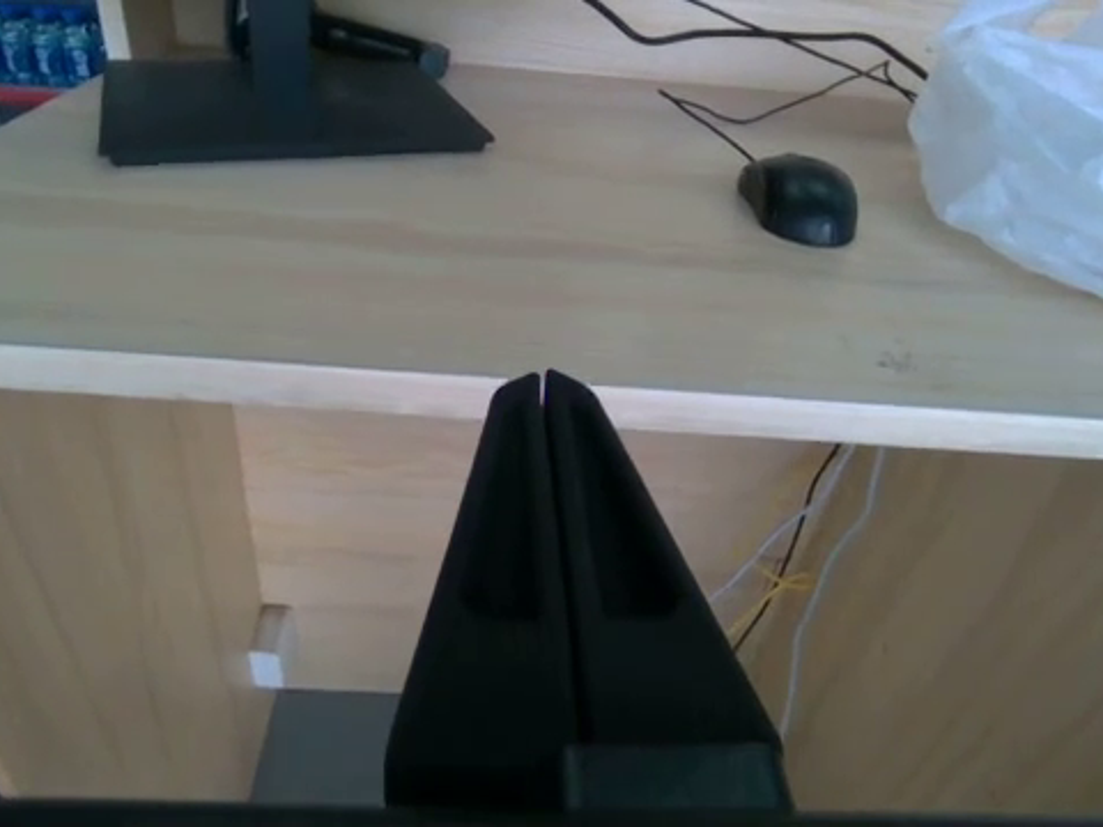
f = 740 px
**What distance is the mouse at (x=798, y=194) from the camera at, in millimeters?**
394 millimeters

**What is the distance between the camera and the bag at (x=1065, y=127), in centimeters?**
37.0 centimeters

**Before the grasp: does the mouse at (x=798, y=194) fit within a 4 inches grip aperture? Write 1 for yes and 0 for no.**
1

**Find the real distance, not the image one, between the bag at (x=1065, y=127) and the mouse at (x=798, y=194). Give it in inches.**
5.2 inches

